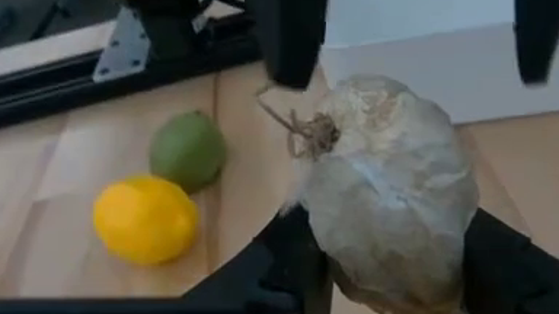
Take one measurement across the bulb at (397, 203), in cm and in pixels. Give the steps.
Real size ≈ 3.1 cm
Opposite edges: (310, 227), (475, 182)
Size in the image = √((475 − 310)² + (227 − 182)²) = 171 px
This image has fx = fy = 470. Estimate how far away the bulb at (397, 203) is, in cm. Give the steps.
Distance from the camera = focal length × real size ÷ size in the image = 470 × 3.1 ÷ 171 = 8.5 cm
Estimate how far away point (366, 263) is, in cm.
7.9
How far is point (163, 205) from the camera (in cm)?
26.9
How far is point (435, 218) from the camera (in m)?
0.080
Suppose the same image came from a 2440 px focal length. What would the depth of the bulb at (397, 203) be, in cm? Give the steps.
Distance from the camera = focal length × real size ÷ size in the image = 2440 × 3.1 ÷ 171 = 44.2 cm
